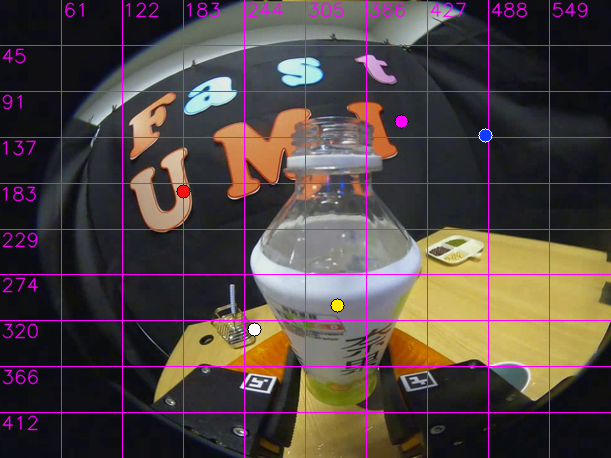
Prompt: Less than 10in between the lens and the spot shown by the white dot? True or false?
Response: False

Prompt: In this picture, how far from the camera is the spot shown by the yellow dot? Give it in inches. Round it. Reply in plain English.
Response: Roughly 2in.

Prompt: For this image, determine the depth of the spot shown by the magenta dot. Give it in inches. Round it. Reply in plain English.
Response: It's about 26in away.

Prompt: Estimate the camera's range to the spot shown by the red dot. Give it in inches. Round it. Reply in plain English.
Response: Around 23in.

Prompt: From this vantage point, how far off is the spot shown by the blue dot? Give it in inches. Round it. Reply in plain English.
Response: I'd estimate 23in.

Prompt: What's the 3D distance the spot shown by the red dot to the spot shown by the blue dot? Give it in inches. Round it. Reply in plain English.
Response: Estimated: 50in.

